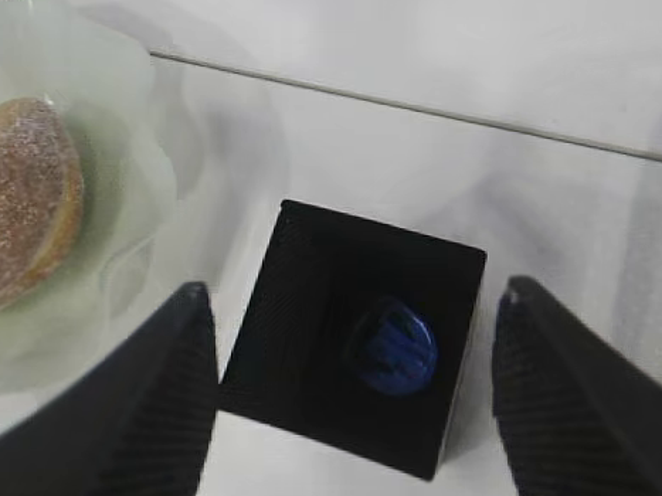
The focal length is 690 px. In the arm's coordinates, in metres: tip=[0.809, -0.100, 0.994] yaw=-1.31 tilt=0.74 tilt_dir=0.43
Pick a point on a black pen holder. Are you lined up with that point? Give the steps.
Black pen holder: at (356, 335)
Spot straight below the gripper: (410, 336)
Error right in the image ~ -0.025 m
Error up in the image ~ 0.000 m
Image right, in the arm's axes = (cos(yaw), sin(yaw)) = (cos(-1.31), sin(-1.31)) = (0.258, -0.966)
Image up, in the arm's axes = (-sin(yaw), cos(yaw)) = (0.966, 0.258)
Move = error right * image right + error up * image up = -0.025 * (0.258, -0.966) + 0.000 * (0.966, 0.258) = (-0.006, 0.024) m
New position = tip + move = (0.809, -0.100) + (-0.006, 0.024) = (0.803, -0.076) m
Distance to move = sqrt((-0.006)**2 + 0.024**2) = 0.025 m
Lined up (within 0.02 m)? 0.025 >= 0.02, so no
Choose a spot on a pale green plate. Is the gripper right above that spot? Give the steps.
Pale green plate: at (143, 145)
Spot straight below the gripper: (410, 336)
Error right in the image ~ -0.121 m
Error up in the image ~ 0.088 m
Image right, in the arm's axes = (cos(yaw), sin(yaw)) = (cos(-1.31), sin(-1.31)) = (0.258, -0.966)
Image up, in the arm's axes = (-sin(yaw), cos(yaw)) = (0.966, 0.258)
Move = error right * image right + error up * image up = -0.121 * (0.258, -0.966) + 0.088 * (0.966, 0.258) = (0.054, 0.140) m
New position = tip + move = (0.809, -0.100) + (0.054, 0.140) = (0.863, 0.040) m
Distance to move = sqrt(0.054**2 + 0.140**2) = 0.150 m
Lined up (within 0.02 m)? 0.150 >= 0.02, so no
